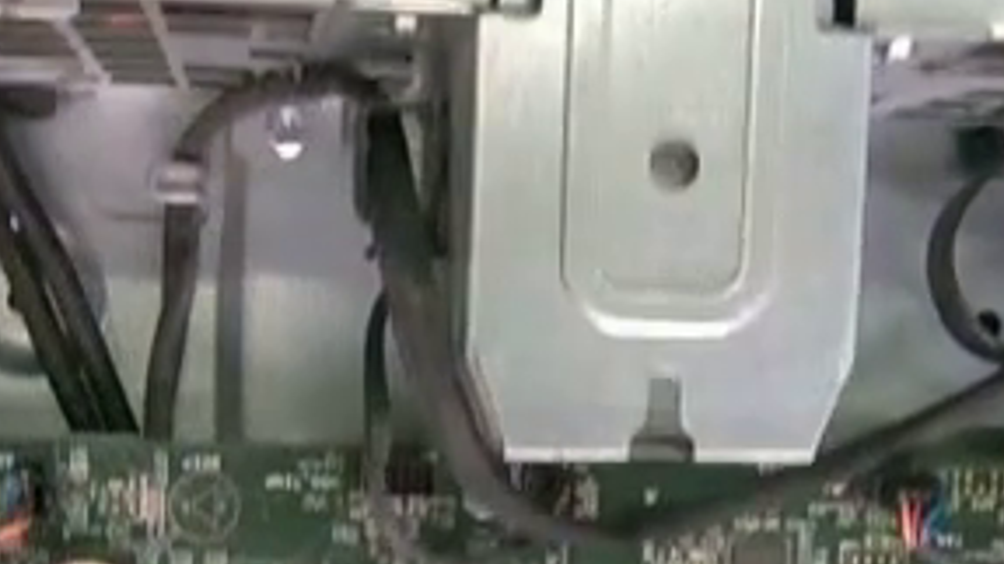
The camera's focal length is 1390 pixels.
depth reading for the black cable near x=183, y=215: 258 mm
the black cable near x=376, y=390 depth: 260 mm
